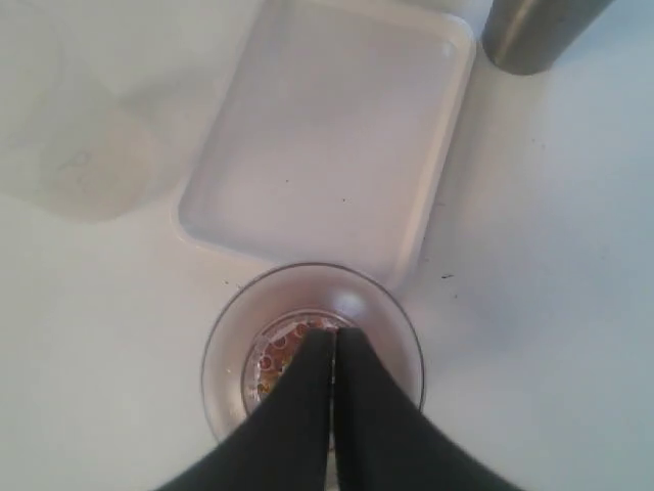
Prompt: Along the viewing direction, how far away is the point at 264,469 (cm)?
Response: 6.4cm

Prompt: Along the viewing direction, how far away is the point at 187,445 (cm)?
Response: 33.9cm

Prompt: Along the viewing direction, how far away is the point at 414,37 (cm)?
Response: 42.2cm

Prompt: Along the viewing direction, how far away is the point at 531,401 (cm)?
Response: 34.0cm

